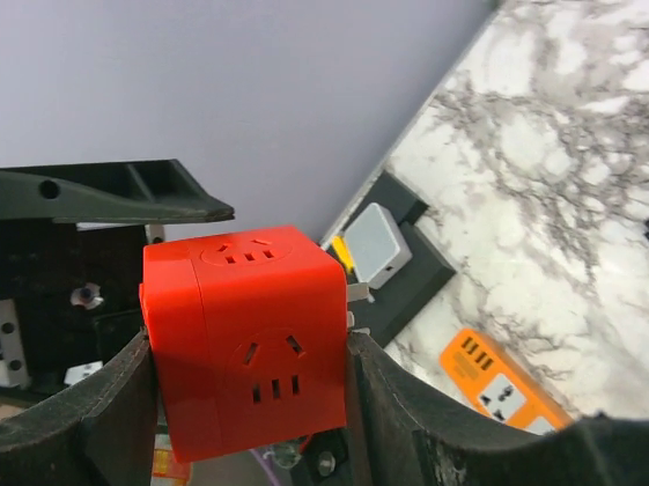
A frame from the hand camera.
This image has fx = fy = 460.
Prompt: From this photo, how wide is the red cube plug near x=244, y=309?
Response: 5.5cm.

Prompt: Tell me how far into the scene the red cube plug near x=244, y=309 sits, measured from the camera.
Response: 12.6cm.

